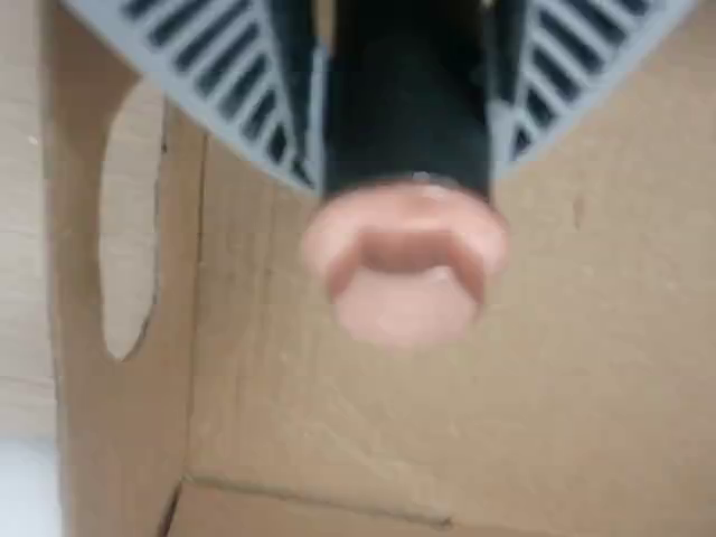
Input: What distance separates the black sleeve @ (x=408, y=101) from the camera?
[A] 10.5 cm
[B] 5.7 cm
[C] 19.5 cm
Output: [A]
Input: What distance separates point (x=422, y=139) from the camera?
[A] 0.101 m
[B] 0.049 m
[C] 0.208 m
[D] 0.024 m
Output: [A]
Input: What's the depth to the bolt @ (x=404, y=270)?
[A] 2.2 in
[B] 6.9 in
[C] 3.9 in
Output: [C]
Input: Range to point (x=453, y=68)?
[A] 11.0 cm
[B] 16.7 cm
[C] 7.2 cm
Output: [A]
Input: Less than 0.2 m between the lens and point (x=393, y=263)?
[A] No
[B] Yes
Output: [B]
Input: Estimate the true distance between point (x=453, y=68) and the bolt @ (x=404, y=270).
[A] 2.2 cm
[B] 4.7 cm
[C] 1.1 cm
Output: [B]
